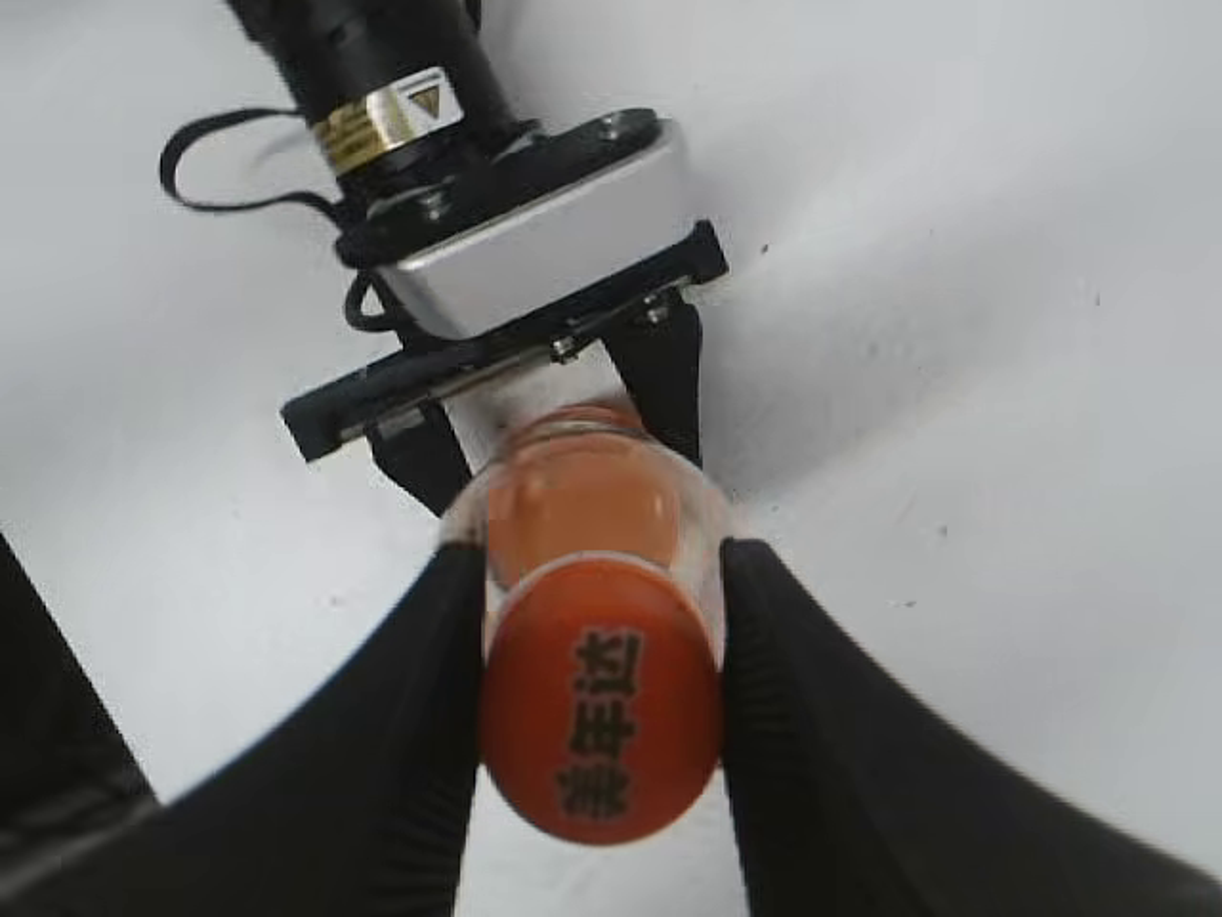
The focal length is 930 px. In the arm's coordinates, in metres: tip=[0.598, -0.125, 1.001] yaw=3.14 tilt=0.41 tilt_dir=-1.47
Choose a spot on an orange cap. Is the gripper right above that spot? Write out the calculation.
Orange cap: at (602, 723)
Going straight down, the gripper lands at: (606, 620)
Gap right in the picture ≈ 0.000 m
Gap up in the picture ≈ -0.007 m
Picture right, in the arm's axes = (cos(yaw), sin(yaw)) = (cos(3.14), sin(3.14)) = (-1.000, 0.002)
Picture up, in the arm's axes = (-sin(yaw), cos(yaw)) = (-0.002, -1.000)
Move = gap right × picture right + gap up × picture up = 0.000 × (-1.000, 0.002) + (-0.007) × (-0.002, -1.000) = (0.000, 0.007) m
New position = tip + move = (0.598, -0.125) + (0.000, 0.007) = (0.598, -0.118) m
Distance to move = √(0.000² + 0.007²) = 0.007 m
Lined up (within 0.02 m)? 0.007 < 0.02, so yes
